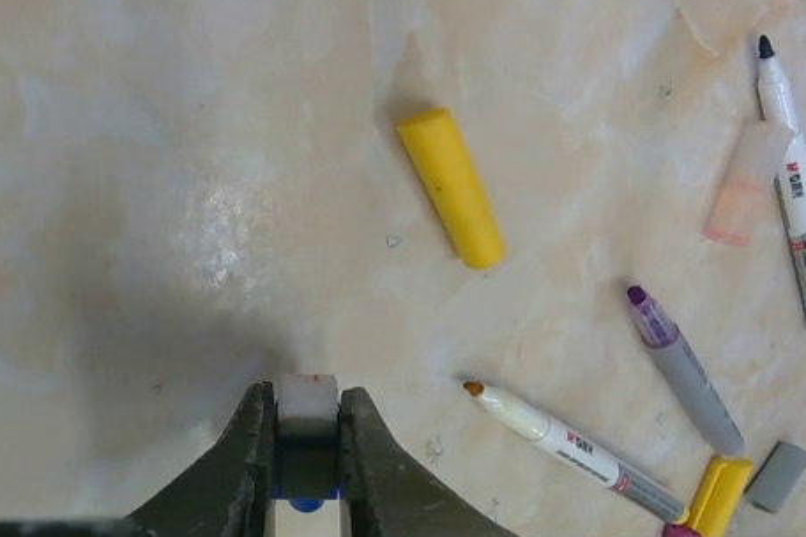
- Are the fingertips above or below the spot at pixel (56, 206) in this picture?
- below
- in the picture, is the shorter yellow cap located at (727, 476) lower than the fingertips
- yes
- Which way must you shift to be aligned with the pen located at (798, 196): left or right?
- right
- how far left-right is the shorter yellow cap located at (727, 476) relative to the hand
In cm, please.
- 16.0cm right
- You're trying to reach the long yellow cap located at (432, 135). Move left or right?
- right
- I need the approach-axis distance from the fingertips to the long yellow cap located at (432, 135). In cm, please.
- 4.5cm
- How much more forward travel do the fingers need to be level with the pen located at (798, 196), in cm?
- 10.2cm
